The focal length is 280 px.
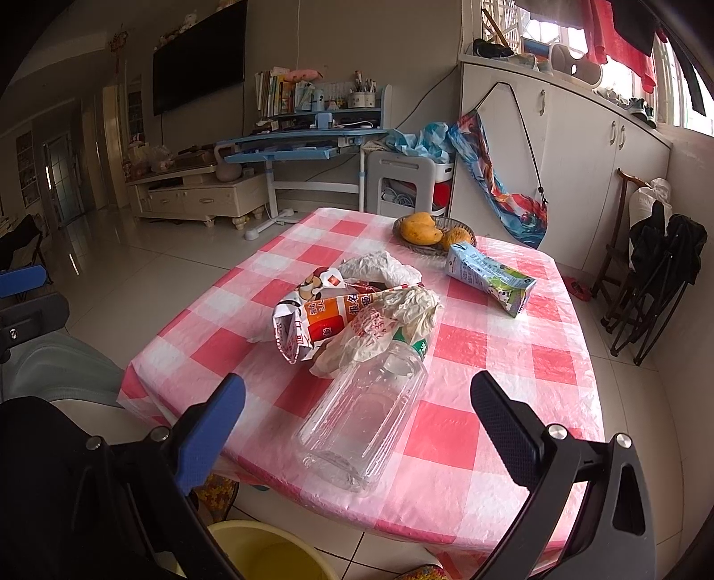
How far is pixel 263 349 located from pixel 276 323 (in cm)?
9.1

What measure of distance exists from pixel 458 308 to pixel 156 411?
1.398 feet

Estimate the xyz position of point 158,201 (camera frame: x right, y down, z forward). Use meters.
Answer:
(-1.618, -0.798, 1.703)

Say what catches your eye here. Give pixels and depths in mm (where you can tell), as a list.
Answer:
- fruit dish (428,232): 424 mm
- clear plastic bottle (361,423)
- crumpled wrappers (357,321): 198 mm
- milk carton (491,277): 317 mm

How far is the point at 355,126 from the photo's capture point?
1.186 meters

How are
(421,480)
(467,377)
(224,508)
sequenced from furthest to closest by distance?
(224,508), (467,377), (421,480)

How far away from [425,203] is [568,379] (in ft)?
3.520

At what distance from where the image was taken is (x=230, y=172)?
1384 mm

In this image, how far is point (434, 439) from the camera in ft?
0.620

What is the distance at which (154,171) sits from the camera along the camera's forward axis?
1.645 metres

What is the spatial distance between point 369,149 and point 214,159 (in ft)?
3.317

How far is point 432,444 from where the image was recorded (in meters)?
0.185

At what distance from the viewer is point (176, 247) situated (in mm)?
1440

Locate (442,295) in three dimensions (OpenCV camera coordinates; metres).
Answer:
(0.110, -0.005, 0.343)

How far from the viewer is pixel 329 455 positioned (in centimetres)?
13.9

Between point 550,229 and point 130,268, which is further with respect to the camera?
point 130,268

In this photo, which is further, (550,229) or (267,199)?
(267,199)

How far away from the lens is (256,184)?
4.908 feet
